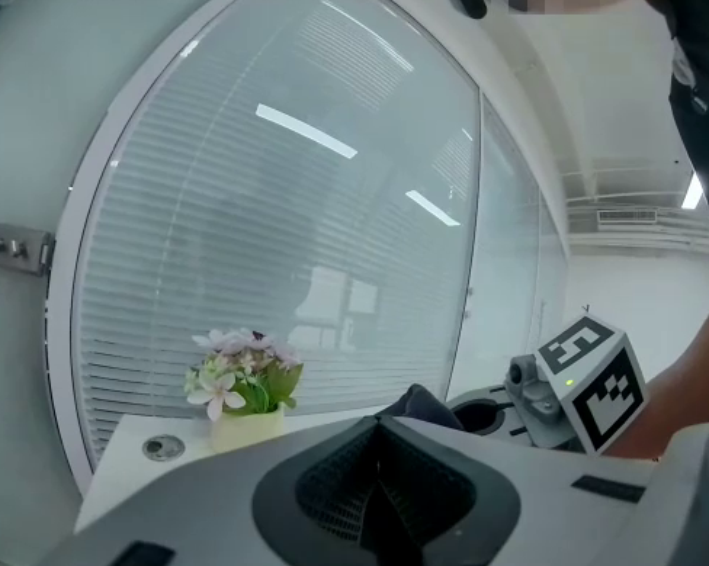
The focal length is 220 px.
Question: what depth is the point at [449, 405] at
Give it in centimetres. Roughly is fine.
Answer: About 19 centimetres.

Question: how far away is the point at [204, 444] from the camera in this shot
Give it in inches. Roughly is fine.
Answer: About 10 inches.

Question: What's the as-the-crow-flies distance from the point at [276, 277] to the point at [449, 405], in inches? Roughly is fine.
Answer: About 15 inches.

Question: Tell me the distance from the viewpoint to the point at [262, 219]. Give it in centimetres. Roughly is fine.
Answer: About 43 centimetres.

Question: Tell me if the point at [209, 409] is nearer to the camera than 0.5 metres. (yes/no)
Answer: Yes.

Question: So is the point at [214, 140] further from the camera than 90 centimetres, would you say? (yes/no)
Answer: No.

